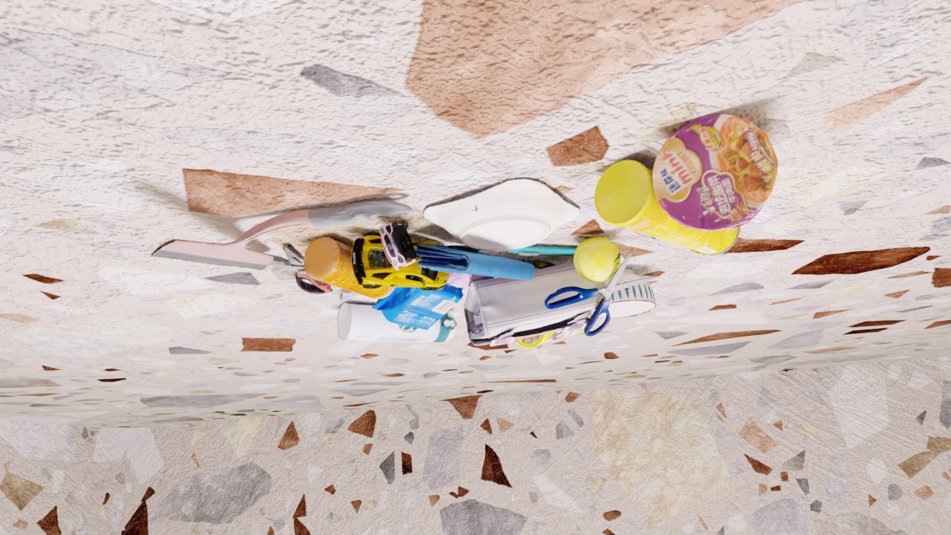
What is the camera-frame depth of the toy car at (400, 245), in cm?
82.3
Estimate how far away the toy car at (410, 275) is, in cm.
90.6
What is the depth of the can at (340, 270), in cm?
94.0
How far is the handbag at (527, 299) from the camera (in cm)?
104.4
